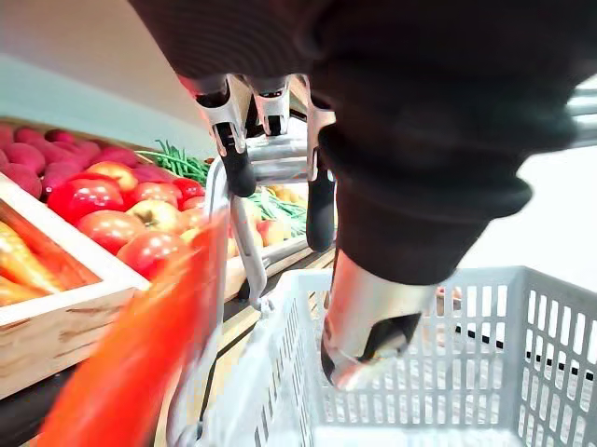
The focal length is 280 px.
[request] Now find how far the spot at x=73, y=421 is from the carrot near x=131, y=363.
[reply] My estimate is 23 mm.
[request] Is the gap between the camera and the carrot near x=131, y=363 smaller than 200 mm? Write 1 for yes and 0 for no.
[reply] 1
[request] Estimate how far the spot at x=498, y=394 lies from the spot at x=574, y=418 in the physical scene.
[reply] Estimated: 80 mm.
[request] Give me the depth of the spot at x=574, y=418.
[reply] That's 232 mm.
[request] Report the depth value at the spot at x=439, y=380.
[reply] Its depth is about 317 mm.
